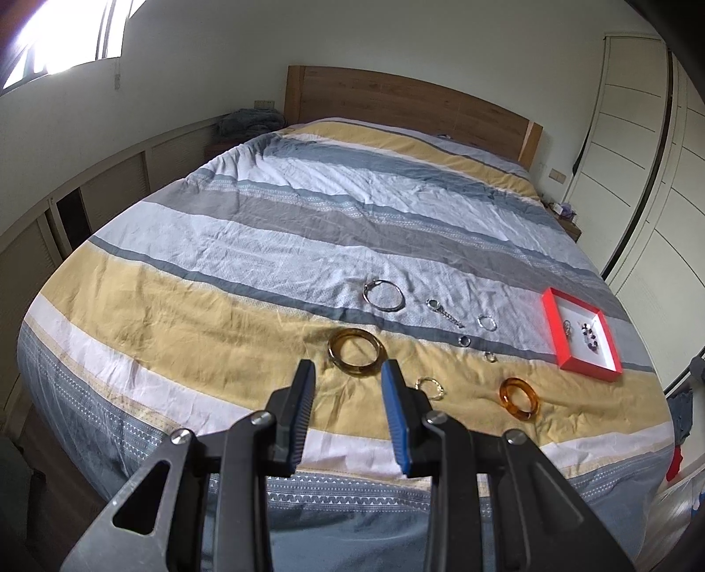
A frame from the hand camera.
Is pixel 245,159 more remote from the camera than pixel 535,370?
Yep
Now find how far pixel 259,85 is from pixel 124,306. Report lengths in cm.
approx 200.4 centimeters
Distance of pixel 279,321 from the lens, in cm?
Somewhere near 38.2 centimeters.
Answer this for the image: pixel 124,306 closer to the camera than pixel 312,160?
Yep
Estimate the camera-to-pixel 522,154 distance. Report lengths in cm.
About 148.3 centimeters from the camera.
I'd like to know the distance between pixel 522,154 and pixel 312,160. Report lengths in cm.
158.4 centimeters
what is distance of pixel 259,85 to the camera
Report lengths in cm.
That's 149.0 centimeters.
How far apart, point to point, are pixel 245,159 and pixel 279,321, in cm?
Around 82.5 centimeters, point to point.
